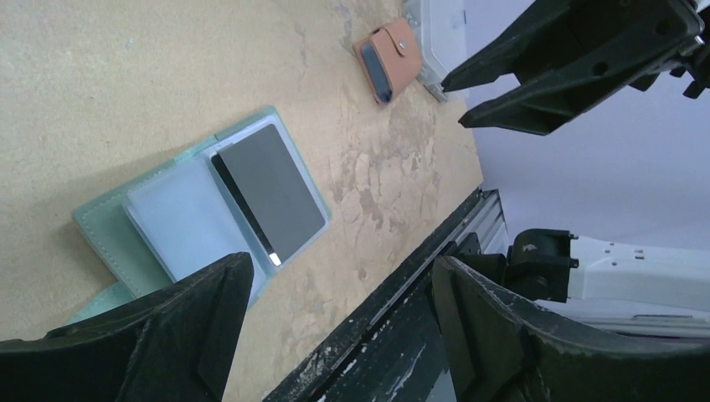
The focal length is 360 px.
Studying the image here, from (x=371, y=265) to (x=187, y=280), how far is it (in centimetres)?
27.1

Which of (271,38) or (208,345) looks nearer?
(208,345)

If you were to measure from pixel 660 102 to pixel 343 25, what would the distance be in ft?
1.739

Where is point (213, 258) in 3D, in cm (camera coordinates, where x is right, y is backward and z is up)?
(-8.4, -20.7, -3.2)

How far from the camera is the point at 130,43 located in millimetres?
205

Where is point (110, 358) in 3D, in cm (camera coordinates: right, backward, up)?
(-4.5, -6.4, -2.8)

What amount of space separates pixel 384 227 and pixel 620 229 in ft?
1.698

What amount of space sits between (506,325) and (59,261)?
193 millimetres

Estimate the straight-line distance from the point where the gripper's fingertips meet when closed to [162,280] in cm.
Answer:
10.0

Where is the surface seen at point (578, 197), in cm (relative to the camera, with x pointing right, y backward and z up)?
(41.2, -67.4, 1.0)

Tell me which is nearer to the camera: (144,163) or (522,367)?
(522,367)

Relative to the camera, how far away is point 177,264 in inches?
7.32

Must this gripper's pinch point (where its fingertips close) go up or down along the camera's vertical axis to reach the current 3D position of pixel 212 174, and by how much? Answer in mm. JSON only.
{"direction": "up", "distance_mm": 41}

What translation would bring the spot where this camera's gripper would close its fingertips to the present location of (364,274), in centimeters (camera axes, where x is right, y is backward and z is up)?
(1.2, -20.9, -4.6)

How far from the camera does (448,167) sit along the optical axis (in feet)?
1.875

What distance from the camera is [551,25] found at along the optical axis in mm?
226

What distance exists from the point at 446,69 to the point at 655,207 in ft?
1.475

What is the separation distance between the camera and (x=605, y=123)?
61.6cm

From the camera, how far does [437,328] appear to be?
451 mm

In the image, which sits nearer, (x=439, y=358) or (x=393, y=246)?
(x=393, y=246)

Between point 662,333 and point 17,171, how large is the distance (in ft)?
2.908

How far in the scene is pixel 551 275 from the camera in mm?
423

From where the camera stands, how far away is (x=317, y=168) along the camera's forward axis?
321 millimetres

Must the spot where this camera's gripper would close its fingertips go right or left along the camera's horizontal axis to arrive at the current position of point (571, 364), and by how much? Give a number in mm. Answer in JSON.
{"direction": "right", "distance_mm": 40}

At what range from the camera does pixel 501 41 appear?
23.4 centimetres

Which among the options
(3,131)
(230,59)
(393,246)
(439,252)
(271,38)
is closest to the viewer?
(3,131)

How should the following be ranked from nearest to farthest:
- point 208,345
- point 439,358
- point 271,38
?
point 208,345, point 271,38, point 439,358
